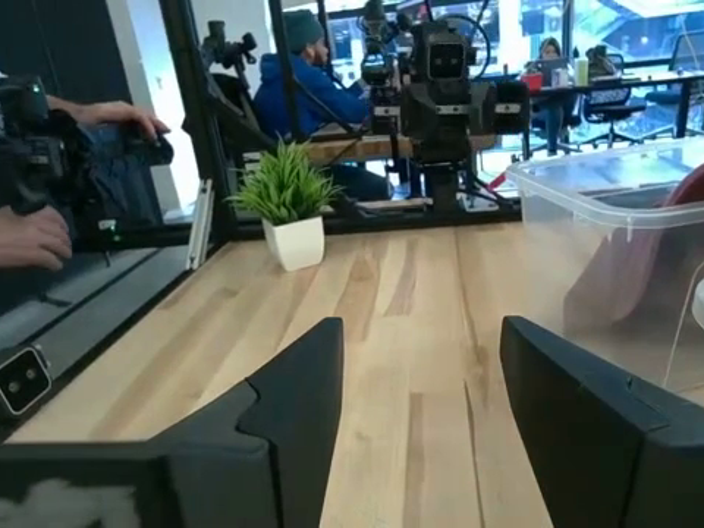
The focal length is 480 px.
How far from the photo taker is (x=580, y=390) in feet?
0.227

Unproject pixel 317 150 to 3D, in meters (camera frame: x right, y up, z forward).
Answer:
(-0.126, 0.426, 1.807)

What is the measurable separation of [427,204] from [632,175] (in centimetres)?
38.0

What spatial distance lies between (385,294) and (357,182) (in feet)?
4.590

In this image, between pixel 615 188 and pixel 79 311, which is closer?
pixel 615 188

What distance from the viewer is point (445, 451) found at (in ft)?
1.032

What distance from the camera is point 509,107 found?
54.5 centimetres

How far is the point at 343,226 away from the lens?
778mm

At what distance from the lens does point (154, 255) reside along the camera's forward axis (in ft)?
2.599

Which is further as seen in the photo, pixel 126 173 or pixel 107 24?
pixel 107 24

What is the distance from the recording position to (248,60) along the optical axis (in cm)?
205.4

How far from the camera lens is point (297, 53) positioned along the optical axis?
2.088 meters

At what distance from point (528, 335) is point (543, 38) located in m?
4.556

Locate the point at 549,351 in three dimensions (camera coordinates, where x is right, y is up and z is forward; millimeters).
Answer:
(35, -16, 83)

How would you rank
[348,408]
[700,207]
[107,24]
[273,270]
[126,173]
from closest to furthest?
1. [700,207]
2. [348,408]
3. [273,270]
4. [126,173]
5. [107,24]

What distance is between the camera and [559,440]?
7.7 centimetres

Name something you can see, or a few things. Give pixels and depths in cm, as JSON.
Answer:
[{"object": "table", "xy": [396, 338], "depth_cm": 45.8}]

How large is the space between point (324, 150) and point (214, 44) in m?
0.576
